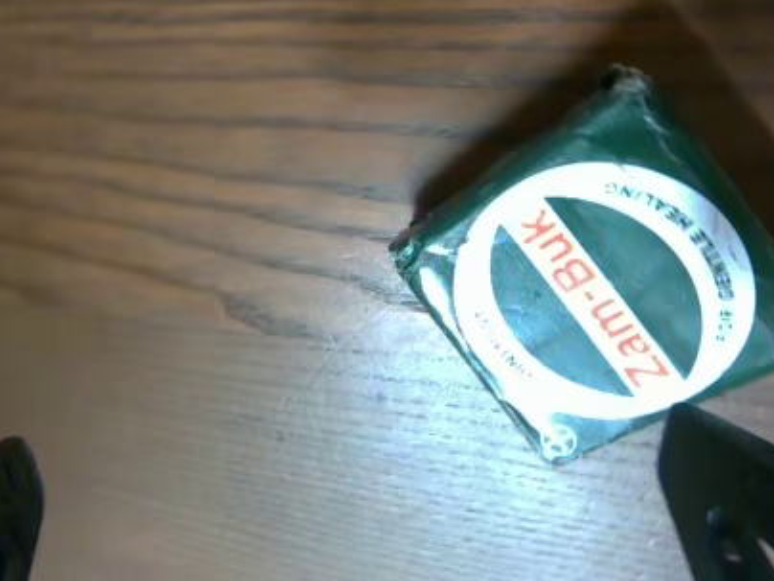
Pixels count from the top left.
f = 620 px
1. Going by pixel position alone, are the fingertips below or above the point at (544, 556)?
The fingertips appear above the point at (544, 556) in the image.
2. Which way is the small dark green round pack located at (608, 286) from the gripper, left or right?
I'd say right.
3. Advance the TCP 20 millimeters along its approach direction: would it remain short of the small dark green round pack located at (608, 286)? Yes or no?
Yes.
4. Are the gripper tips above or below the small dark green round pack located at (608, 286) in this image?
In the image, the gripper tips are below the small dark green round pack located at (608, 286).
